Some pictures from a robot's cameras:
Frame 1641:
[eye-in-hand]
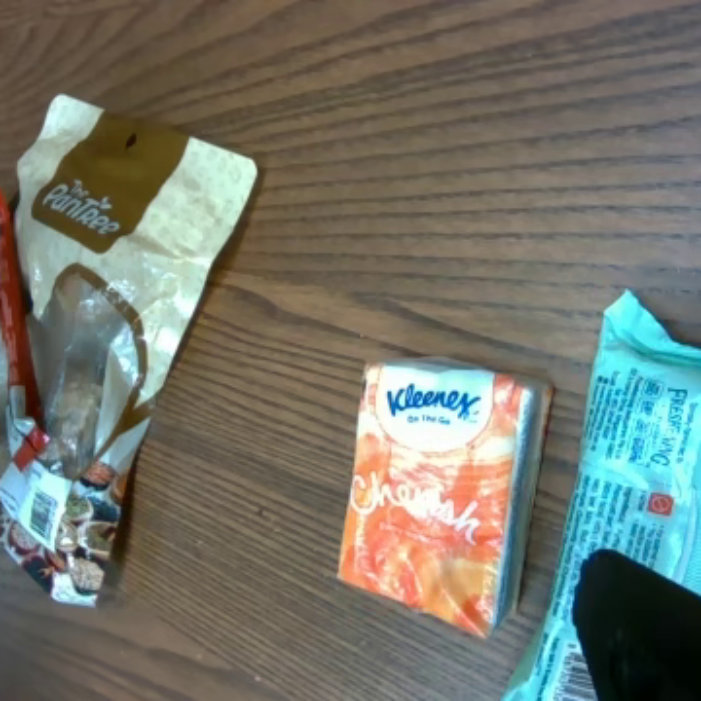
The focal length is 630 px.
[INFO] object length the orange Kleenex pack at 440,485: 2.9 inches
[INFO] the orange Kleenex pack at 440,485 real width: 2.0 inches
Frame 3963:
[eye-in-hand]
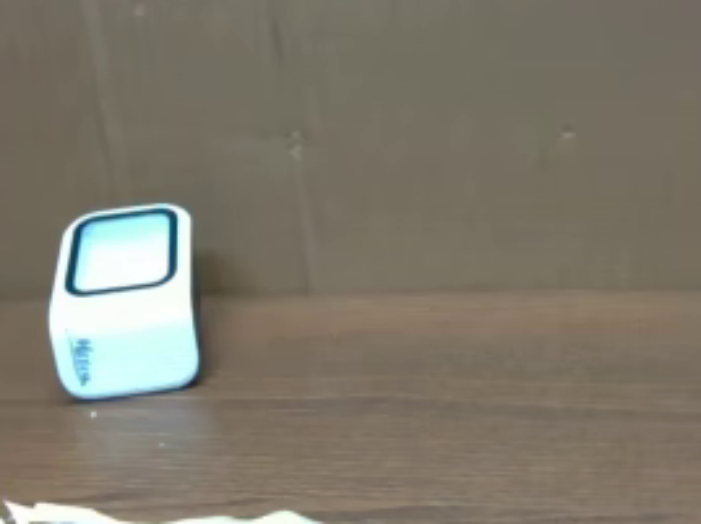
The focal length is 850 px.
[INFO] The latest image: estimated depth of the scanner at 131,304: 20.4 inches
